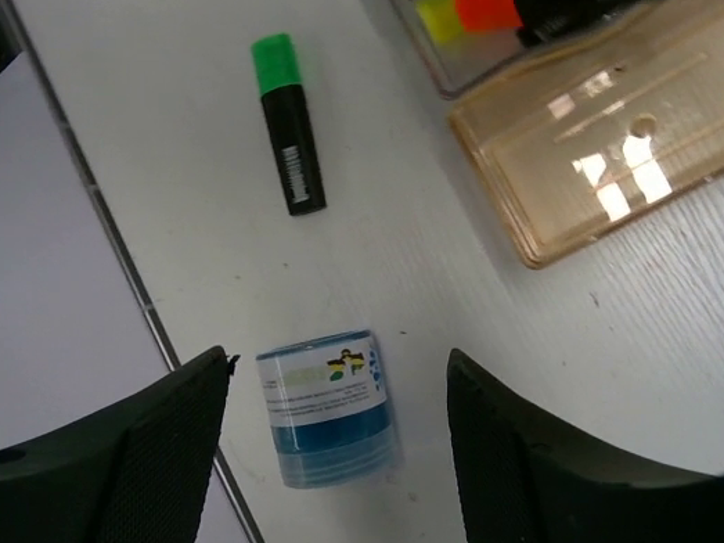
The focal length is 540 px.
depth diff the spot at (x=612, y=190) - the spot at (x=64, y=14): -12 cm
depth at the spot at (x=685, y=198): 27 cm
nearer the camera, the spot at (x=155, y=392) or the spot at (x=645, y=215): The spot at (x=155, y=392)
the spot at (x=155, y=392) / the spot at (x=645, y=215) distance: 25 cm
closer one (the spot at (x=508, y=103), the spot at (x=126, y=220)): The spot at (x=508, y=103)
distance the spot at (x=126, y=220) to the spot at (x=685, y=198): 34 cm
